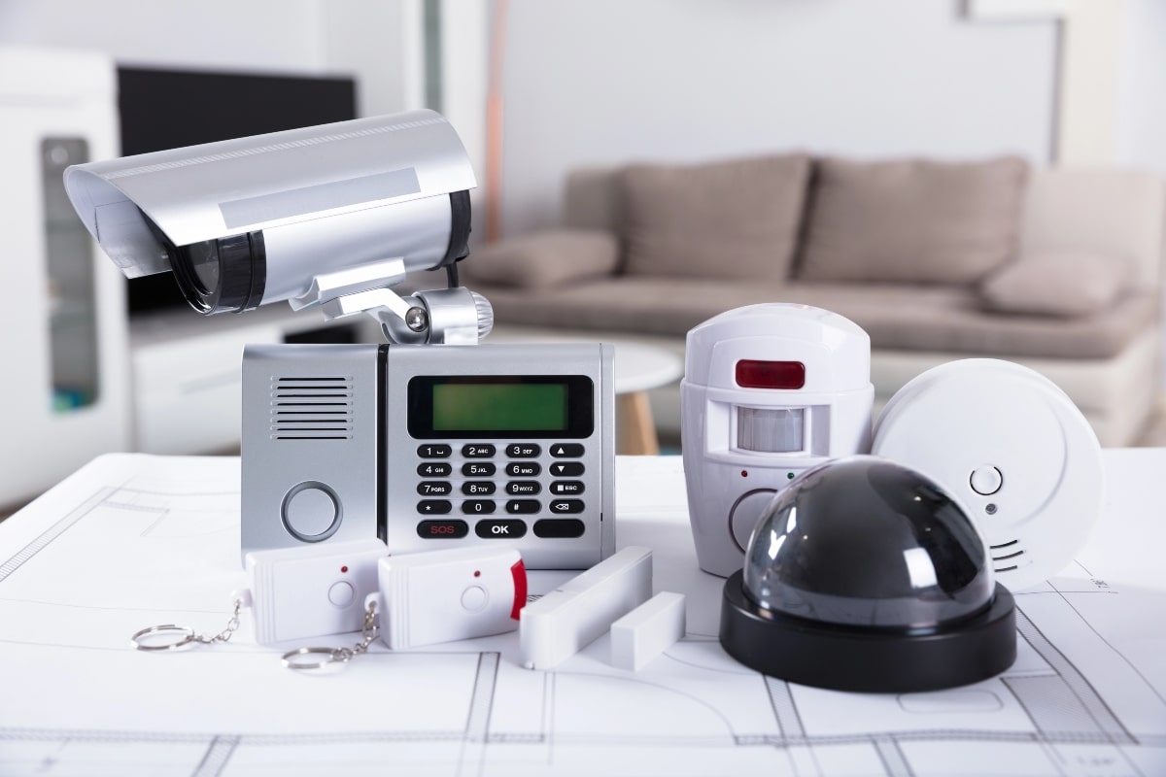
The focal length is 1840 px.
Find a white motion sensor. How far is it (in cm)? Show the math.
Pixel: (766, 415)
Endpoints: (696, 557), (820, 310)
Size in pixels = sqrt((820 - 696)^2 + (557 - 310)^2) = 276 px
Physical size: about 12.4 cm
Depth = focal length * physical size / size in pixels = 1840 * 12.4 / 276 = 82.7 cm
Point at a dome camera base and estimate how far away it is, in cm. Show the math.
Pixel: (869, 647)
Endpoints: (722, 640), (1015, 654)
Size in pixels = sqrt((1015 - 722)^2 + (654 - 640)^2) = 293 px
Physical size: about 11.5 cm
Depth = focal length * physical size / size in pixels = 1840 * 11.5 / 293 = 72.2 cm
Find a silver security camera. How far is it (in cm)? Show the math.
Pixel: (299, 222)
Endpoints: (72, 202), (467, 233)
Size in pixels = sqrt((467 - 72)^2 + (233 - 202)^2) = 396 px
Physical size: about 17.4 cm
Depth = focal length * physical size / size in pixels = 1840 * 17.4 / 396 = 80.8 cm
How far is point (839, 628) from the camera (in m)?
0.716
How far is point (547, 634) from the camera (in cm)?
74.1
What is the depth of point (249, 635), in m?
0.781
